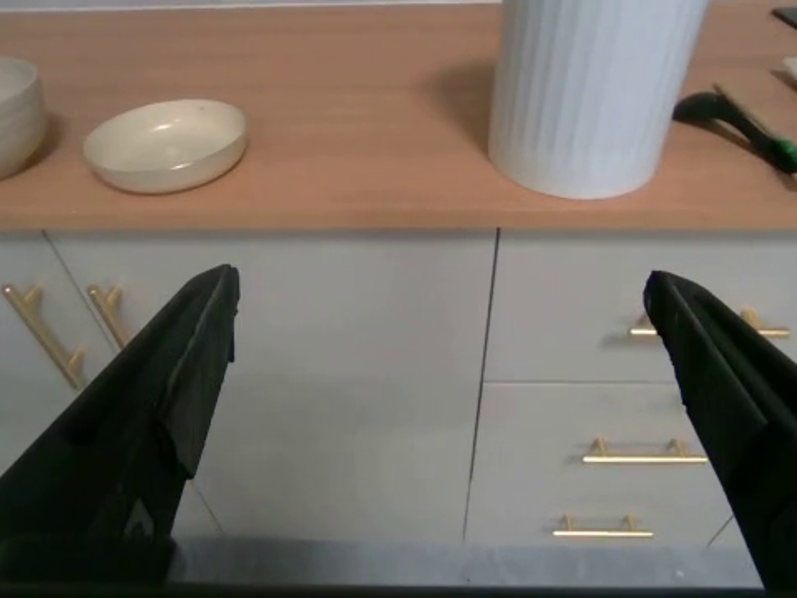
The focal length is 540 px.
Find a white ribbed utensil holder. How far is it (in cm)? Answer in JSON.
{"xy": [595, 52], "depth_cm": 35.0}
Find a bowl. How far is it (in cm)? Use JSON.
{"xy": [166, 147], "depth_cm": 48.1}
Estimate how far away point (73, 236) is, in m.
0.454
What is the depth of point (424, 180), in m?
0.442
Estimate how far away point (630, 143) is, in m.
0.405
